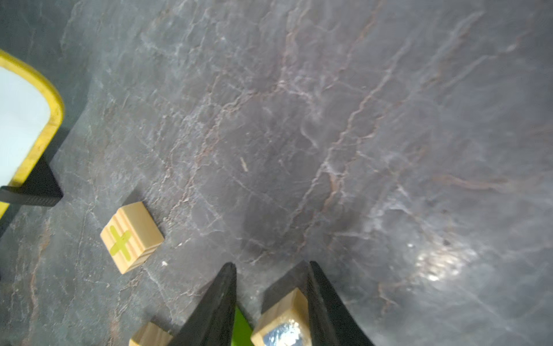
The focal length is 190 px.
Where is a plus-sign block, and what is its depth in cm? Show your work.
Position in the image: (131, 236)
Opposite edges: (108, 249), (153, 222)
Apparent span = sqrt((153 - 108)**2 + (249 - 222)**2) = 52 px
Real span ~ 3.2 cm
Distance from the camera = focal length * real span / apparent span = 190 * 3.2 / 52 = 11.7 cm
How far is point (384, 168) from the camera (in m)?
0.09
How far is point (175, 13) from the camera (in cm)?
11.5
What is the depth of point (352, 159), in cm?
8.9
